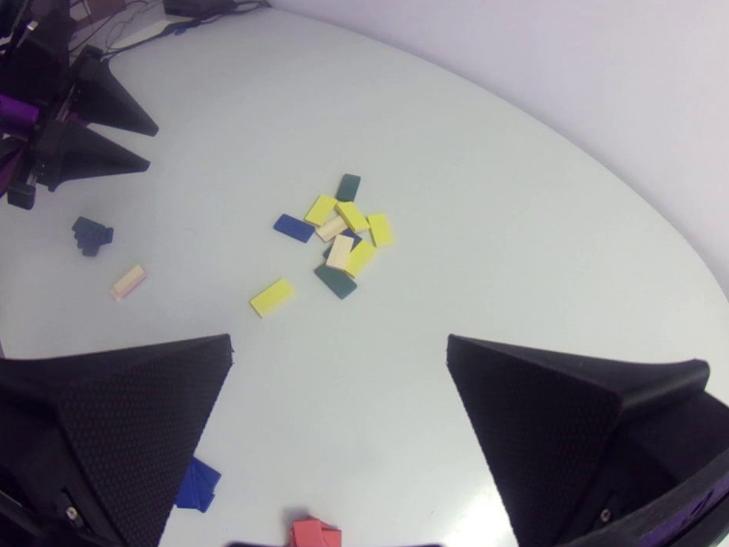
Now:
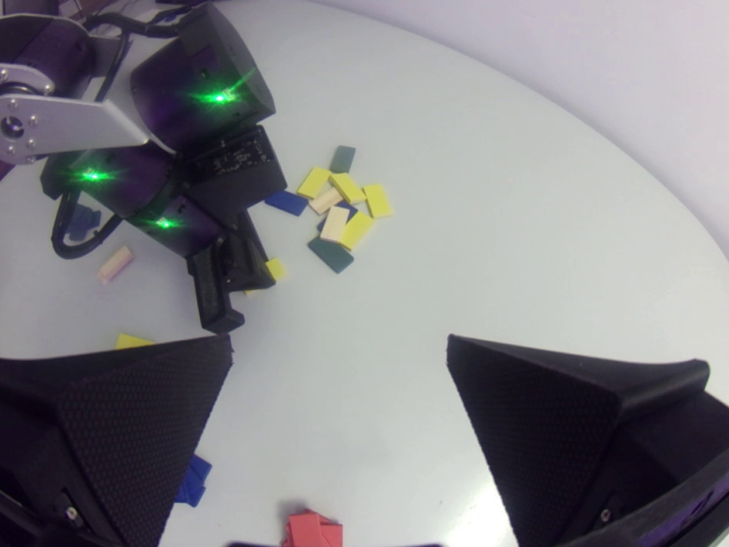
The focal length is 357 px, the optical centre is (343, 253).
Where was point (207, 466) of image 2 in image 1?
[216, 474]
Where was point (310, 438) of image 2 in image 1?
[313, 451]
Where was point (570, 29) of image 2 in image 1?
[572, 59]
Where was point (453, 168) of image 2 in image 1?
[453, 198]
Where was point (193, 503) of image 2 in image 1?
[202, 509]
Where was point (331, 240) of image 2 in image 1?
[336, 267]
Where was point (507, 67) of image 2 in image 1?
[509, 94]
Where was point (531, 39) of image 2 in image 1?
[534, 67]
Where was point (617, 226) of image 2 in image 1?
[608, 254]
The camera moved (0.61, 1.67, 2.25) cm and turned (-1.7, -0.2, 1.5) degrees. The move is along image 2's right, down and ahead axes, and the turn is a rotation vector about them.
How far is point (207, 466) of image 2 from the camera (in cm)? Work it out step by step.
Match in image 1: (216, 474)
Lens distortion: too large to triangulate
Depth ≈ 23.3 cm
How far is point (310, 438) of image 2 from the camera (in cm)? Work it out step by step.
Match in image 1: (313, 451)
Lens distortion: too large to triangulate
Depth ≈ 25.4 cm
